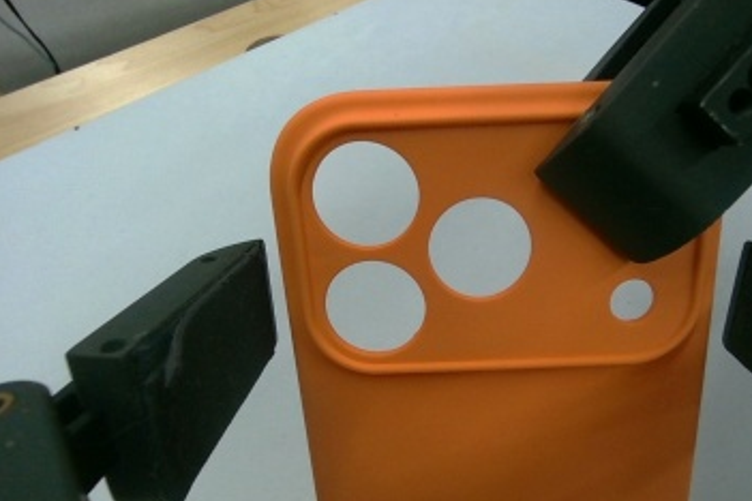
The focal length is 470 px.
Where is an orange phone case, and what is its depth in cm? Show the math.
Location: (528, 407)
Endpoints: (288, 295), (712, 295)
Size in pixels = 712 − 288 = 424 px
Real size ≈ 6.5 cm
Distance = focal length × real size / size in pixels = 470 × 6.5 / 424 = 7.2 cm
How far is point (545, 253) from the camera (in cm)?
6.4
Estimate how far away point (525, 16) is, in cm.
38.7
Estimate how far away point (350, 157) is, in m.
0.276
